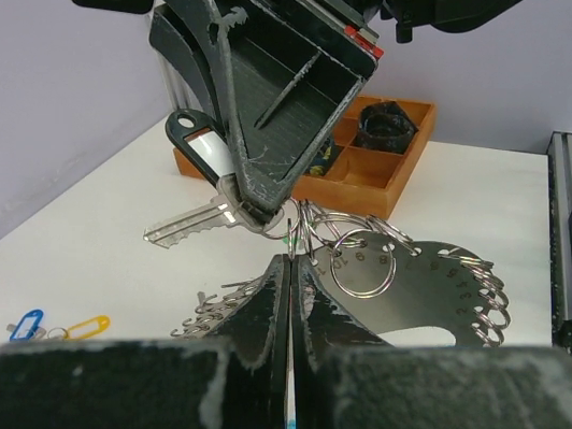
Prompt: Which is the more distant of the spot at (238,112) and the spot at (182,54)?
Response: The spot at (182,54)

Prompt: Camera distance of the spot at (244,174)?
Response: Roughly 14.9 centimeters

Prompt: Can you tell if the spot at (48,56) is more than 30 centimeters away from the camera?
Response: Yes

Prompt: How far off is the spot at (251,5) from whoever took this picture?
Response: Roughly 17.6 centimeters

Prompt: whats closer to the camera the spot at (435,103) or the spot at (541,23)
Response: The spot at (541,23)

